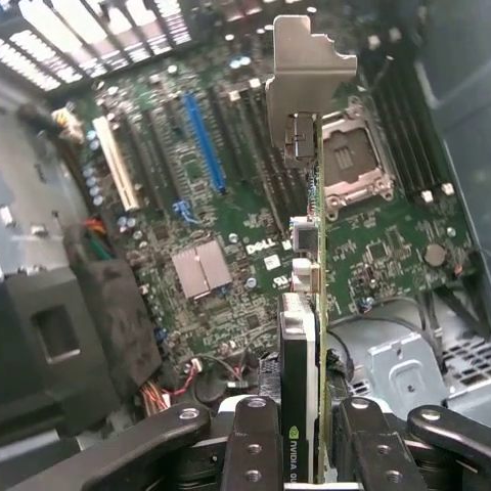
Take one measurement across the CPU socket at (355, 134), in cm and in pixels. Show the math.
Actual span ≈ 9.5 cm
Edge pixels: (354, 98), (359, 200)
Span in the image = sqrt((359 - 354)^2 + (200 - 98)^2) = 102 px
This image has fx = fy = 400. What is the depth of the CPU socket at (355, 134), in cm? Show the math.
Depth = focal length * actual span / span in the image = 400 * 9.5 / 102 = 37.3 cm
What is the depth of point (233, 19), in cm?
35.7
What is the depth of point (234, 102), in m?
0.361
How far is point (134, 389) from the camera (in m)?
0.286
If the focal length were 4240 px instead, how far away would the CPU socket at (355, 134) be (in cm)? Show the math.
Depth = focal length * actual span / span in the image = 4240 * 9.5 / 102 = 394.9 cm
